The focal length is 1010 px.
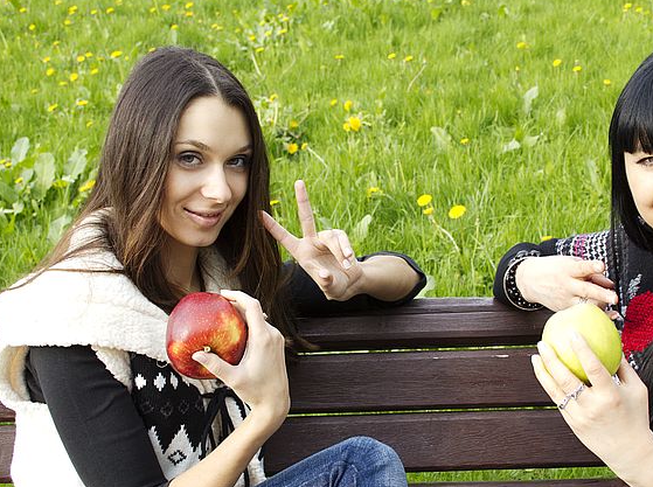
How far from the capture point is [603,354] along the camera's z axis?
1.56 meters

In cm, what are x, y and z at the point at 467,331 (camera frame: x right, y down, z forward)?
(30, 18, 211)

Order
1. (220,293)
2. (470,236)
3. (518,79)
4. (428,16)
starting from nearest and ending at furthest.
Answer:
(220,293), (470,236), (518,79), (428,16)

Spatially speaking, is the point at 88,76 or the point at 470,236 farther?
the point at 88,76

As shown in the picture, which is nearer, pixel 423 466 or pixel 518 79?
pixel 423 466

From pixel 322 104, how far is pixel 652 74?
8.81 ft

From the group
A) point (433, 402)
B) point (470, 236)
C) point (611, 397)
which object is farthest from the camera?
point (470, 236)

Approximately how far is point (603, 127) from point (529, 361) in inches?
79.5

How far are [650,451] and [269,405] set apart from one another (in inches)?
23.9

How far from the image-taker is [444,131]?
12.5ft

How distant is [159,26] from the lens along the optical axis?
19.3 ft

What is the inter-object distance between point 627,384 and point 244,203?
2.90 feet

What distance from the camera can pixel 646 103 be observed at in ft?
5.56

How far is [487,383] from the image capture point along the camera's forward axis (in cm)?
209

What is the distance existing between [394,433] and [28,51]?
423 centimetres

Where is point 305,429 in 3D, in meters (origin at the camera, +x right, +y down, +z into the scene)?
(-0.04, 0.39, 2.11)

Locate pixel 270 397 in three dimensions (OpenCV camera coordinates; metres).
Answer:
(-0.09, 0.25, 1.65)

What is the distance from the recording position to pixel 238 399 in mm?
1964

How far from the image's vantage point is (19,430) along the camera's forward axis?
188 centimetres

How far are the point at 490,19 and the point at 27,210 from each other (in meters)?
2.81

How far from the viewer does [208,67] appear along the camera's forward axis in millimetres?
1910

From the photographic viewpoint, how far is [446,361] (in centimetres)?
210

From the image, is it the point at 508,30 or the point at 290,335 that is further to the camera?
the point at 508,30
